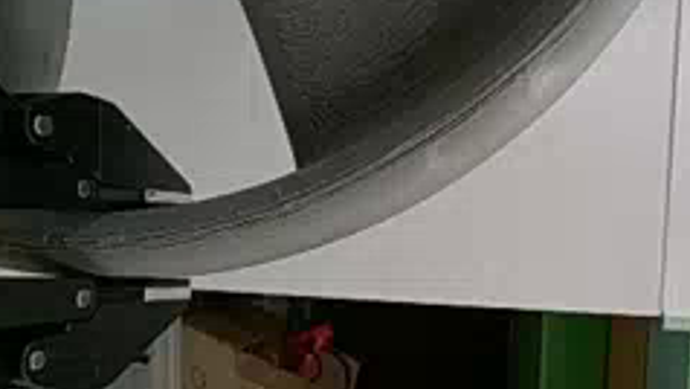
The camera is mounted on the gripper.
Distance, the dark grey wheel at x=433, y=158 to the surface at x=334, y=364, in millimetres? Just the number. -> 852
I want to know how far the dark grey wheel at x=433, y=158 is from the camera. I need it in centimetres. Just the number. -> 11.7
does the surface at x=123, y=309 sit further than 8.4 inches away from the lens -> nope
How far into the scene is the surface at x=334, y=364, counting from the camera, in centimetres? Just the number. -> 92.8
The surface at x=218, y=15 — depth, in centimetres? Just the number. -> 47.5
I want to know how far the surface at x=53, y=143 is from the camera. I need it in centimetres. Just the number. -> 12.7
